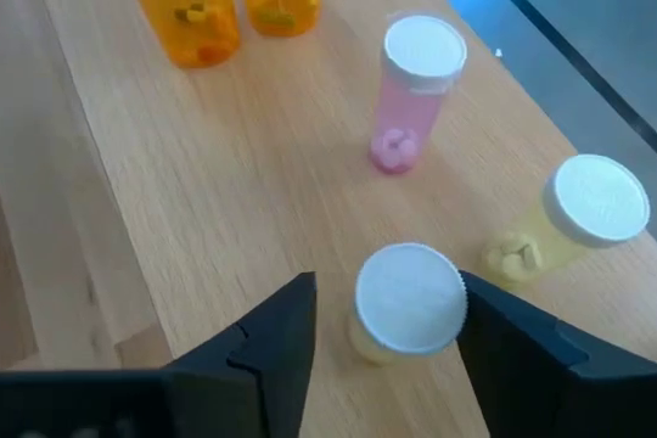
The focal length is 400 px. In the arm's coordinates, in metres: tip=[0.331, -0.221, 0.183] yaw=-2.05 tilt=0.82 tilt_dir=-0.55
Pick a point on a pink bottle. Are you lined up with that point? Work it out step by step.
Pink bottle: pixel (406, 90)
Where the gripper would land if lowered vertically: (390, 288)
Offset right in the picture: about 0.006 m
Offset up in the picture: about 0.060 m
Picture right, in the arm's axes = (cos(yaw), sin(yaw)) = (cos(-2.05), sin(-2.05)) = (-0.461, -0.887)
Picture up, in the arm's axes = (-sin(yaw), cos(yaw)) = (0.887, -0.461)
Move = offset right * picture right + offset up * picture up = 0.006 * (-0.461, -0.887) + 0.060 * (0.887, -0.461) = (0.050, -0.033) m
New position = tip + move = (0.331, -0.221) + (0.050, -0.033) = (0.381, -0.254) m
Length of the move = sqrt(0.050^2 + (-0.033)^2) = 0.060 m
Lined up (within 0.02 m)? 0.060 >= 0.02, so no
